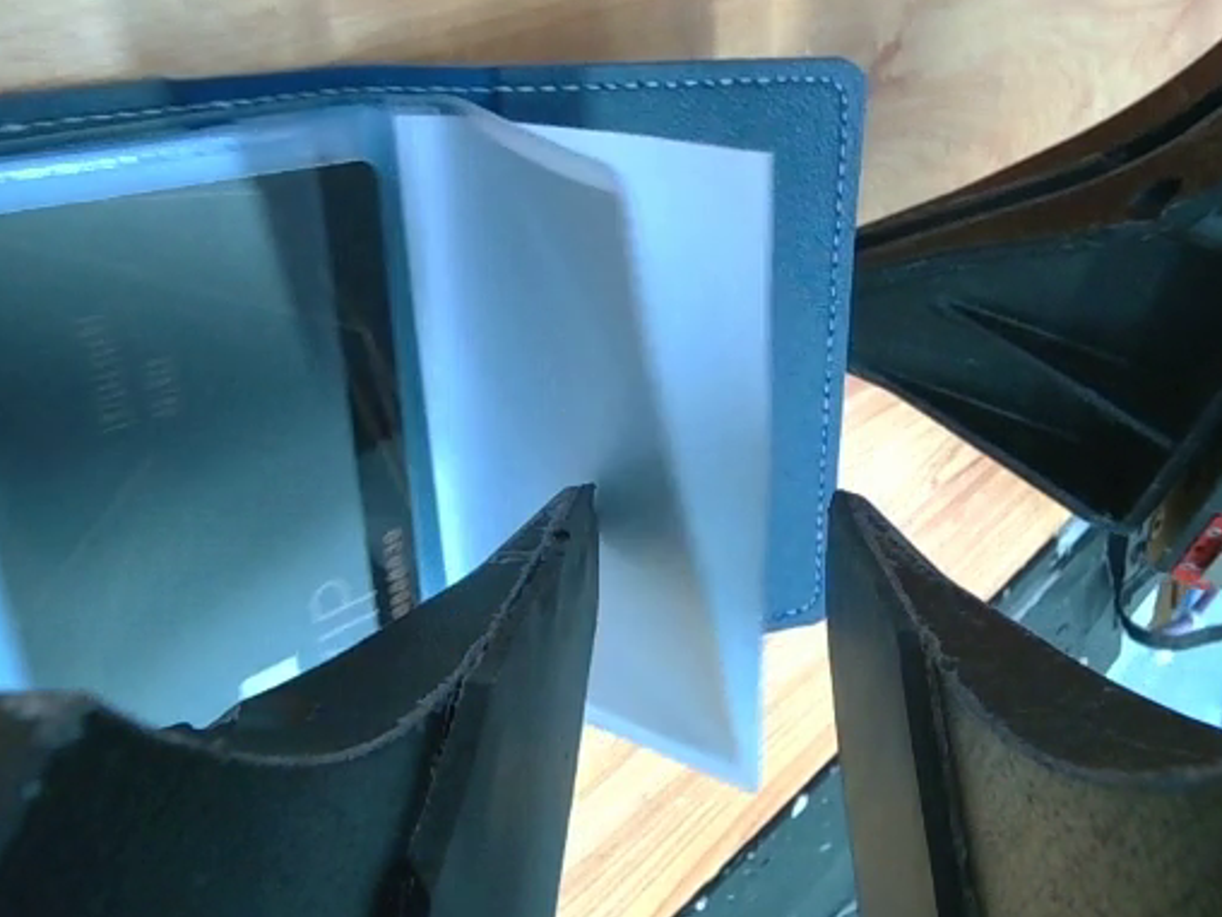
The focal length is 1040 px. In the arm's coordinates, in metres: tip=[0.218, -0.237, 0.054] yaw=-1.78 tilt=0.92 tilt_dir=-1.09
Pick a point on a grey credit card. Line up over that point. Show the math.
Grey credit card: at (128, 311)
Going straight down, the gripper lands at: (708, 509)
Offset right in the image ≈ -0.059 m
Offset up in the image ≈ 0.031 m
Image right, in the arm's axes = (cos(yaw), sin(yaw)) = (cos(-1.78), sin(-1.78)) = (-0.208, -0.978)
Image up, in the arm's axes = (-sin(yaw), cos(yaw)) = (0.978, -0.208)
Move = offset right * image right + offset up * image up = -0.059 * (-0.208, -0.978) + 0.031 * (0.978, -0.208) = (0.043, 0.051) m
Target = tip + move = (0.218, -0.237) + (0.043, 0.051) = (0.261, -0.186) m
Length of the move = sqrt(0.043^2 + 0.051^2) = 0.067 m
Lined up to begin with (within 0.02 m)? 0.067 >= 0.02, so no
